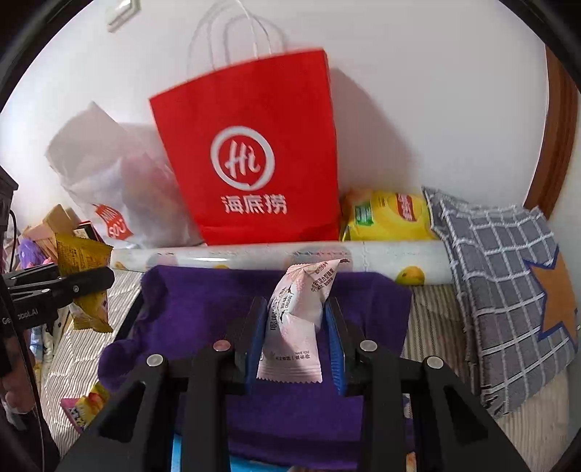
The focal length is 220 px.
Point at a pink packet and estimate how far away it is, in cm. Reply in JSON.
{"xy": [289, 358], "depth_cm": 9.6}
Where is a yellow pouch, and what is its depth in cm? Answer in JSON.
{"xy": [374, 215], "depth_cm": 31.0}
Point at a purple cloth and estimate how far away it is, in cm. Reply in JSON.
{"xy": [305, 425], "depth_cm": 15.7}
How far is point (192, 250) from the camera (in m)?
0.31
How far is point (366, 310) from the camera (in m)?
0.23
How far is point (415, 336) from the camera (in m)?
0.22
